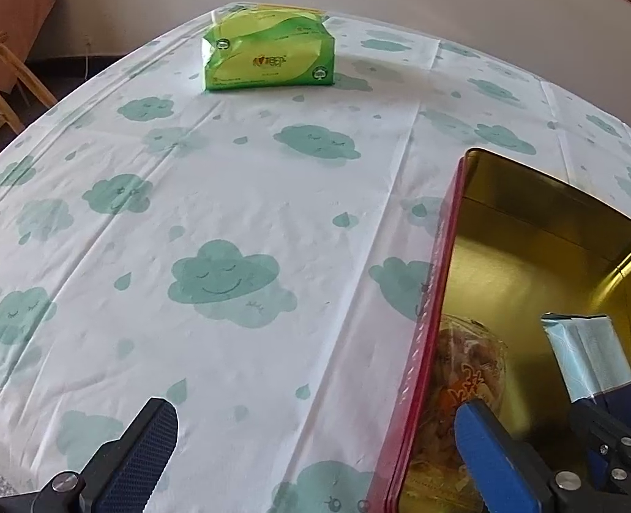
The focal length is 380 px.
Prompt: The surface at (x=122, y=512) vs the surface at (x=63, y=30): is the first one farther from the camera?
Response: No

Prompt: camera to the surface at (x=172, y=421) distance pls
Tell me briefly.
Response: 9.9 cm, roughly.

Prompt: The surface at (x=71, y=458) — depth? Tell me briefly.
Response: Roughly 14.7 cm from the viewpoint.

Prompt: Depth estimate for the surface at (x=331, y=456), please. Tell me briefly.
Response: 16.3 cm.

